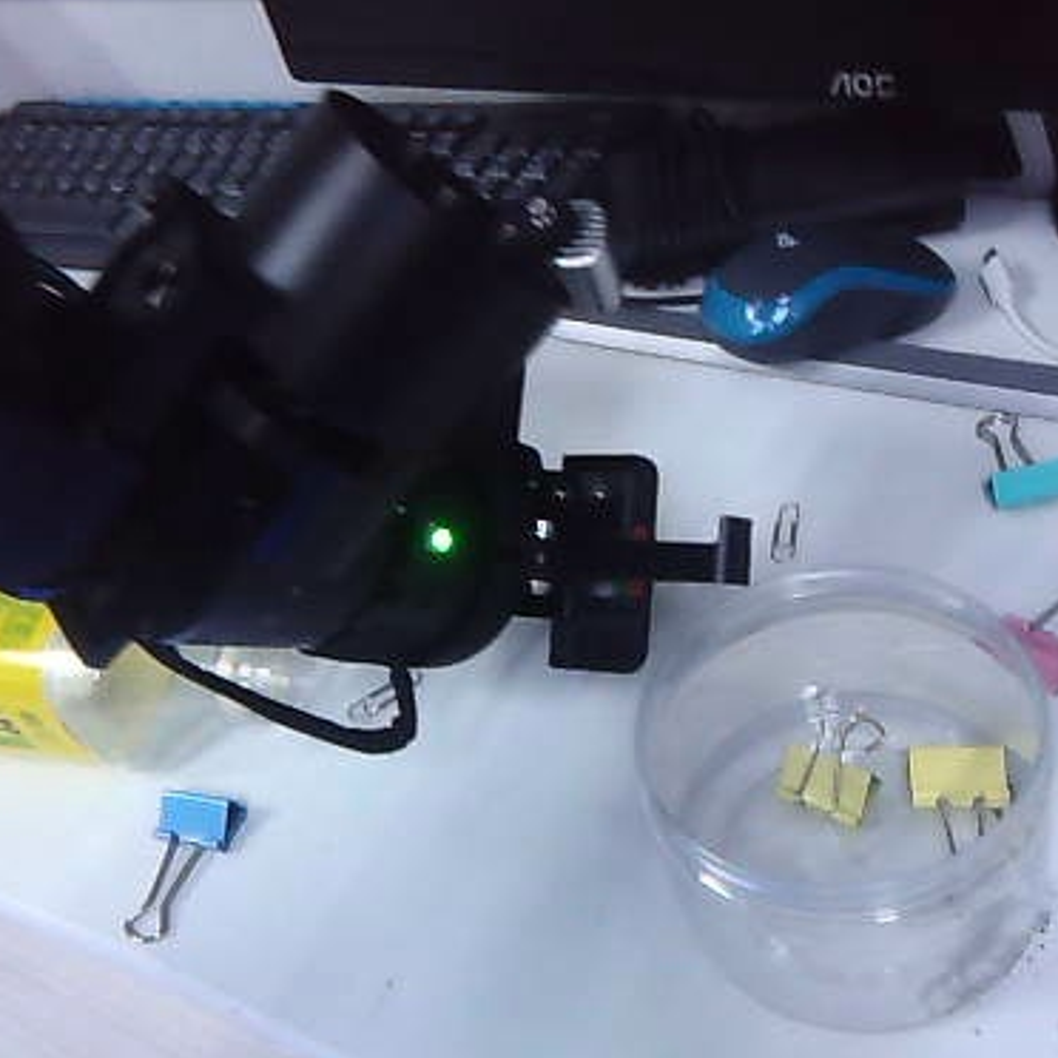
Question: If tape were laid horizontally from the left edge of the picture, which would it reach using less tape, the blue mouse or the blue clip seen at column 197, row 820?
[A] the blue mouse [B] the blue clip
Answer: B

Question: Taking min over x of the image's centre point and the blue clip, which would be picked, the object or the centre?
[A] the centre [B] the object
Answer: B

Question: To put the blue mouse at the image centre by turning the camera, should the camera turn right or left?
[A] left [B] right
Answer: B

